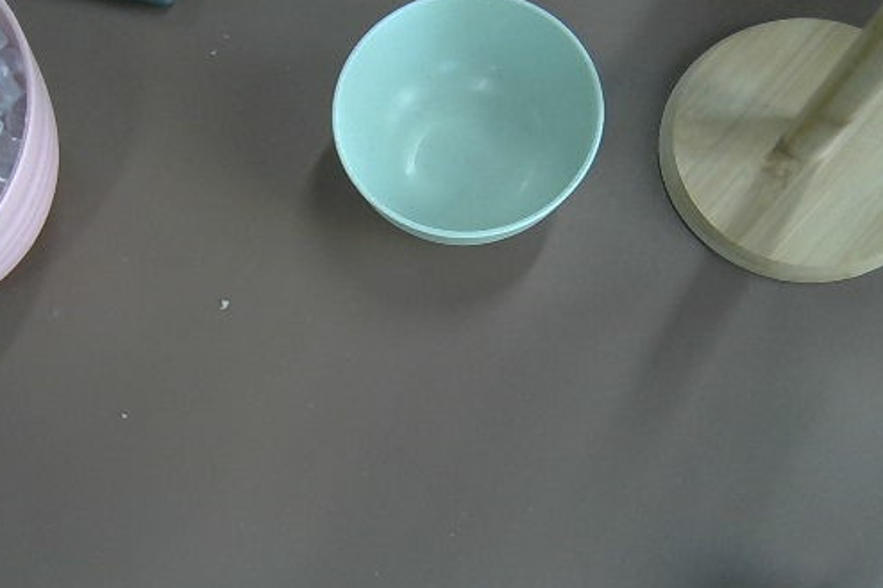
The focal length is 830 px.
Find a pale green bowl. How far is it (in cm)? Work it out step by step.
Location: (469, 97)
Edge pixels: (377, 24), (557, 204)
Span in pixels = sqrt((557 - 377)^2 + (204 - 24)^2) = 255 px
Physical span: about 13.1 cm
Depth = focal length * physical span / span in pixels = 830 * 13.1 / 255 = 42.6 cm
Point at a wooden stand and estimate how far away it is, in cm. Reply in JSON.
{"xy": [807, 129], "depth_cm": 41.6}
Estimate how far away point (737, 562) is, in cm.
41.4
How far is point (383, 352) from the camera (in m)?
0.450
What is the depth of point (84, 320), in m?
0.467
